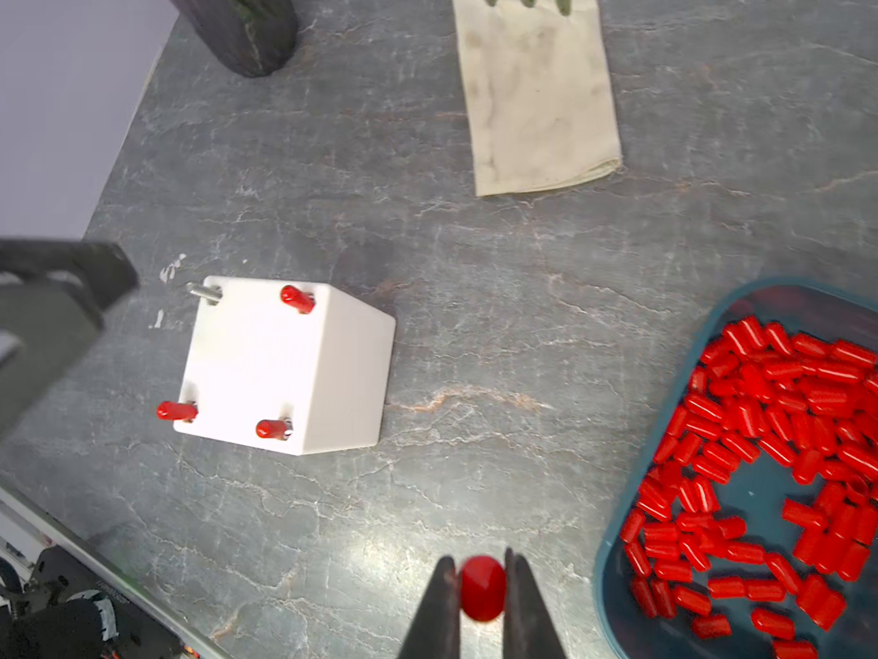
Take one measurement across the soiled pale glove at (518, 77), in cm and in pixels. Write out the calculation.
True size ≈ 12.7 cm
Edges: (463, 84), (607, 66)
Apparent size = √((607 - 463)² + (84 - 66)²) = 145 px
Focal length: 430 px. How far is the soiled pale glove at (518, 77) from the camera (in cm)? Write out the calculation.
Depth = focal length · true size / apparent size = 430 · 12.7 / 145 = 37.7 cm
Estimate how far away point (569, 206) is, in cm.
37.2
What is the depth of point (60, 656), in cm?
36.2
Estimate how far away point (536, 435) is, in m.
0.349
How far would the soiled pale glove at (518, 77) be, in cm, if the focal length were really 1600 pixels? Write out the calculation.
Depth = focal length · true size / apparent size = 1600 · 12.7 / 145 = 140.1 cm
